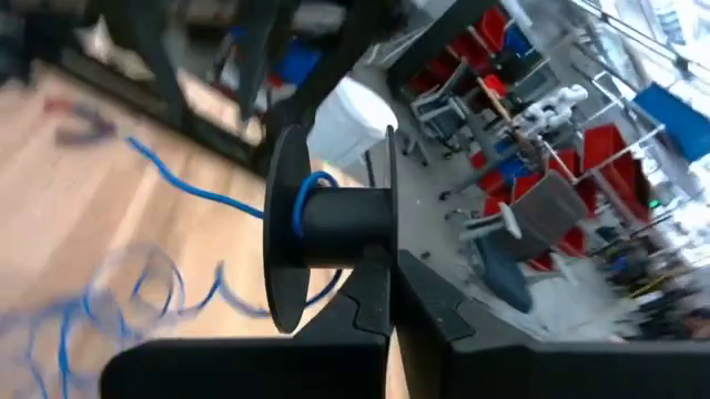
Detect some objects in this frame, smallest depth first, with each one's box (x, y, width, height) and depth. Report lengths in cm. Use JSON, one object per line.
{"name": "blue cord", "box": [0, 137, 342, 262], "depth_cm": 39.1}
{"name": "white bucket", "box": [307, 76, 91, 91], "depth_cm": 180.4}
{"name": "gray office chair", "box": [459, 171, 128, 142], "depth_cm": 227.0}
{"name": "blue plastic bin", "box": [633, 83, 77, 80], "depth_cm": 237.1}
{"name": "red plastic bin", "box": [582, 125, 67, 96], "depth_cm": 275.2}
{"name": "red plastic bin", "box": [547, 150, 34, 30], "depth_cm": 285.1}
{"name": "red plastic bin", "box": [513, 174, 29, 28], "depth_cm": 308.0}
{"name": "red plastic bin", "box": [558, 227, 28, 30], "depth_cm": 324.5}
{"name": "red plastic bin", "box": [481, 193, 29, 24], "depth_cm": 326.0}
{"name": "blue plastic bin", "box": [495, 137, 36, 49], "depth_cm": 339.5}
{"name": "gray office chair", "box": [403, 60, 66, 104], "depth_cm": 363.0}
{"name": "red plastic bin", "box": [476, 8, 31, 44], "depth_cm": 435.5}
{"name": "red plastic bin", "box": [449, 32, 41, 39], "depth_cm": 436.2}
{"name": "blue plastic bin", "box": [504, 25, 30, 33], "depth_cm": 444.2}
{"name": "red plastic bin", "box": [427, 51, 31, 34], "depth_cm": 444.5}
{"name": "red plastic bin", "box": [407, 69, 31, 26], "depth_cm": 451.6}

